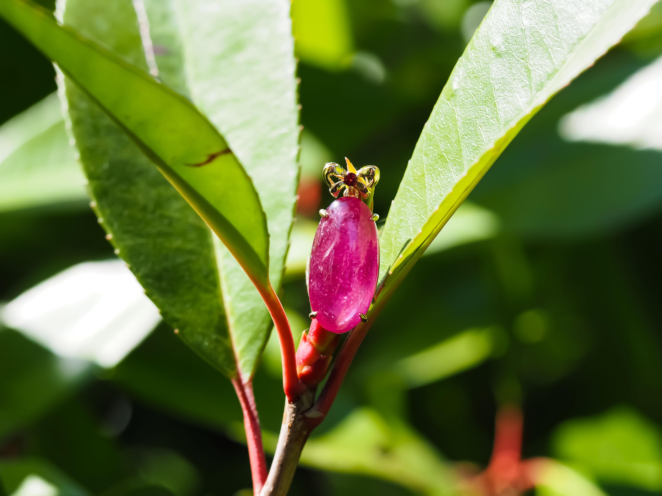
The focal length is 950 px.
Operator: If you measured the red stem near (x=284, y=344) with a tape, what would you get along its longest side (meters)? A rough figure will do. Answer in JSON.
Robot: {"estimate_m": 0.01}
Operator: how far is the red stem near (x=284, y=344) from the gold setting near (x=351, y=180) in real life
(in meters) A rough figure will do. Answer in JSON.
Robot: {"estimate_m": 0.02}
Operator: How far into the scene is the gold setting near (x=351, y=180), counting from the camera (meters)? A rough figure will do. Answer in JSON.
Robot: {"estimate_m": 0.10}
